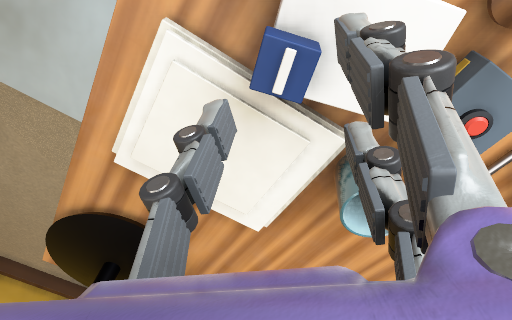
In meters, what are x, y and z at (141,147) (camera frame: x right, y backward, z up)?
(-0.163, -0.434, 0.018)

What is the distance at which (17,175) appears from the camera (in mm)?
1621

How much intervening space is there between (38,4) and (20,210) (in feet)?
4.113

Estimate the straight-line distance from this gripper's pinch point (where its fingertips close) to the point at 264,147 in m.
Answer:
0.269

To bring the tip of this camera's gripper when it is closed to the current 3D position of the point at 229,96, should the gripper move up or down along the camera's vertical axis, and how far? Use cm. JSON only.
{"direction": "up", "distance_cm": 6.1}

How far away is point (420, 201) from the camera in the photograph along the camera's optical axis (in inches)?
1.96

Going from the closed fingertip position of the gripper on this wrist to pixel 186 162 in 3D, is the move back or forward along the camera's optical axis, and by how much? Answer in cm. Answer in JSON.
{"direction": "back", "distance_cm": 2.6}

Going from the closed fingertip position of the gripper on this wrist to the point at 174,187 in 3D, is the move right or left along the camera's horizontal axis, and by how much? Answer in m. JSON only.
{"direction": "left", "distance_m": 0.041}

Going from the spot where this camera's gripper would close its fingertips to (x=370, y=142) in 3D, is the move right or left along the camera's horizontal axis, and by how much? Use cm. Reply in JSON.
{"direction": "right", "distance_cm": 4.1}

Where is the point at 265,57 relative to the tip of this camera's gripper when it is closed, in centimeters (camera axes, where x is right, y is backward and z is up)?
(-0.5, -13.2, 7.5)

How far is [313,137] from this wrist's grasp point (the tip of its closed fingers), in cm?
26.9

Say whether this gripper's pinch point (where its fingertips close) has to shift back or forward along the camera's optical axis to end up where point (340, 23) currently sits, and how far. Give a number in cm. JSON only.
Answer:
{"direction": "back", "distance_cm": 2.1}

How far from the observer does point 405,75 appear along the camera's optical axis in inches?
2.87

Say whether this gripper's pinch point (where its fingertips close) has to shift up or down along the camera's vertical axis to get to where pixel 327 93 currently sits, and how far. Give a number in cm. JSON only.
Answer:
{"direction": "up", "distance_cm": 5.3}

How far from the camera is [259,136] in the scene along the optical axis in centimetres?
40.5

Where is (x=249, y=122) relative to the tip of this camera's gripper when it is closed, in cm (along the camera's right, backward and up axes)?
(-2.2, -24.9, 3.1)

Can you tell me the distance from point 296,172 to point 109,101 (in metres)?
0.283

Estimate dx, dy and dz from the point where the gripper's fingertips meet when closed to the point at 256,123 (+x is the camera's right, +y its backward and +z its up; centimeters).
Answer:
(-1.3, -24.9, 3.0)

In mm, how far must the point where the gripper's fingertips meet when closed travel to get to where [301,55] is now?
151

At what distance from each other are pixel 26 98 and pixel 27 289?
4.905 feet
